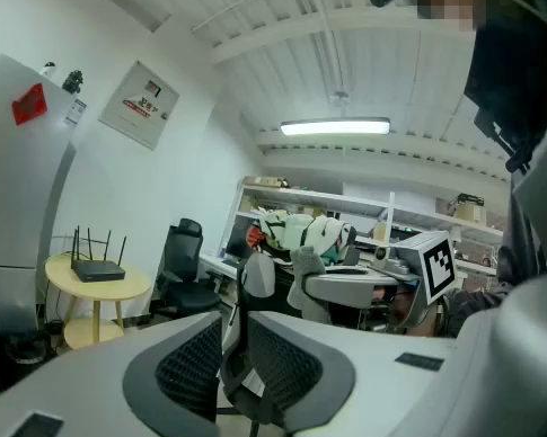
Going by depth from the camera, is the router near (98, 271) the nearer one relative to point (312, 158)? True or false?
True
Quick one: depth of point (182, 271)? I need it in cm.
159.0 centimetres
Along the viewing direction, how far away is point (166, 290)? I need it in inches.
48.6 inches
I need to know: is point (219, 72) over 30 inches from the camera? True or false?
True
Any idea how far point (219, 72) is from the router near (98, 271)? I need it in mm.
2264 millimetres
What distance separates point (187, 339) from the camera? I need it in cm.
6.0 centimetres
